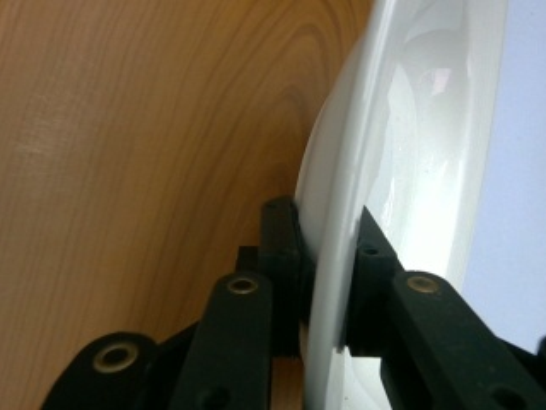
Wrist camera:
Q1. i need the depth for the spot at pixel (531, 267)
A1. 0.298 meters or so.

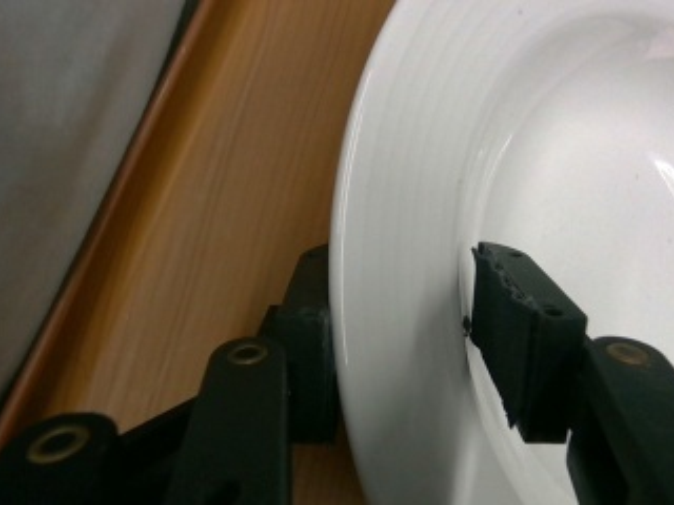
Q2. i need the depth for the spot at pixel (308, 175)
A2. 0.129 meters or so.

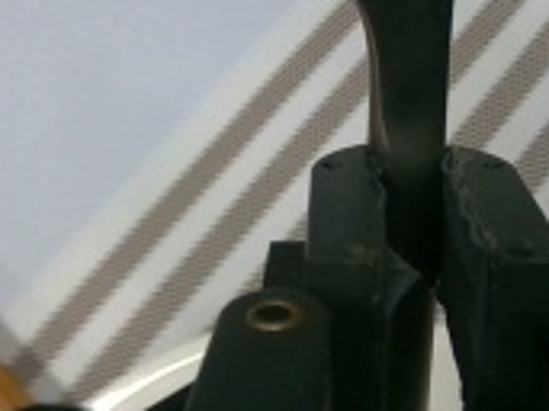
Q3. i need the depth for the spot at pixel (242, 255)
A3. 0.238 meters or so.

